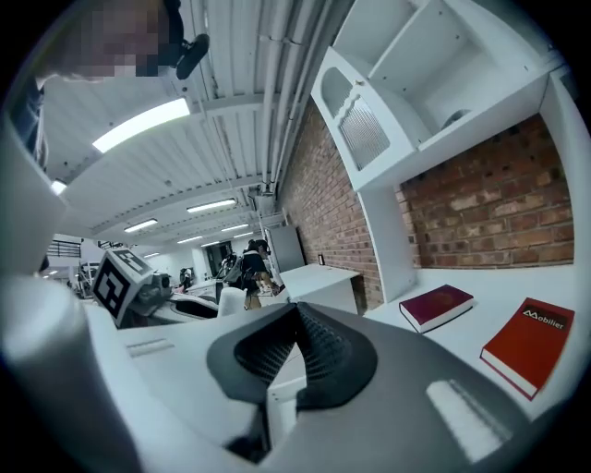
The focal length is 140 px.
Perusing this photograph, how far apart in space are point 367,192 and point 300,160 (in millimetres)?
1434

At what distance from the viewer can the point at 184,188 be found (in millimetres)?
2374

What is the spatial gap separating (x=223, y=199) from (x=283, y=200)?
1.56 m

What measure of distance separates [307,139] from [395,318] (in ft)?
5.62

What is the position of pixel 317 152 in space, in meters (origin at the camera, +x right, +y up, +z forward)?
(0.189, 0.822, 1.288)

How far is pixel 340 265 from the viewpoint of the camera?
1.42 metres

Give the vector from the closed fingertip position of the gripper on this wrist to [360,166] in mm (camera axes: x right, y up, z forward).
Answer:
(250, 317, 383)

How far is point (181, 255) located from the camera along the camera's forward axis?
366.0 centimetres

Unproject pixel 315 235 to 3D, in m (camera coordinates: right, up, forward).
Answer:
(0.228, -0.011, 1.872)

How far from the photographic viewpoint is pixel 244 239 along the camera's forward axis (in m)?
4.07

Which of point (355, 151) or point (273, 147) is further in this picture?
point (273, 147)

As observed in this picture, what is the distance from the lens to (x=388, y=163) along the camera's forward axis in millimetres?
362

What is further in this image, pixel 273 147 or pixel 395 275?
pixel 273 147

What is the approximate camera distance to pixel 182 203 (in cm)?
261.6

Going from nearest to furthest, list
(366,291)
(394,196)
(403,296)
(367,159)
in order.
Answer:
(367,159) < (403,296) < (394,196) < (366,291)

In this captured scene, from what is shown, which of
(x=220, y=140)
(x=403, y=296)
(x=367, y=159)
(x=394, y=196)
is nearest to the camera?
(x=367, y=159)

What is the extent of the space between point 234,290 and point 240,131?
225.5cm

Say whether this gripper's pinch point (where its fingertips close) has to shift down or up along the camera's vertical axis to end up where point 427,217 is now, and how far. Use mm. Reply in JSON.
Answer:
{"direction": "up", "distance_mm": 132}

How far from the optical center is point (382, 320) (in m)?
0.42

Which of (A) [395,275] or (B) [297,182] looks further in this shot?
(B) [297,182]

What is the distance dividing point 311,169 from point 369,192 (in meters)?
1.10

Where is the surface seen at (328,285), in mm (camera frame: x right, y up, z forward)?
(234, -399, 1050)

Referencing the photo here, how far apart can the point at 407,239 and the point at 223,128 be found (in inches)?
90.93

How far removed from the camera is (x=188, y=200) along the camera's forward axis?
257.9cm

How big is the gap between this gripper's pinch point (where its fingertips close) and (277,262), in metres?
2.33

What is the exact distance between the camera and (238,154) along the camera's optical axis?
2.10m

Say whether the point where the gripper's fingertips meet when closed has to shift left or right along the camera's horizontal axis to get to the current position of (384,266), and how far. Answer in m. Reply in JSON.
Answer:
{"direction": "right", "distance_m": 0.372}
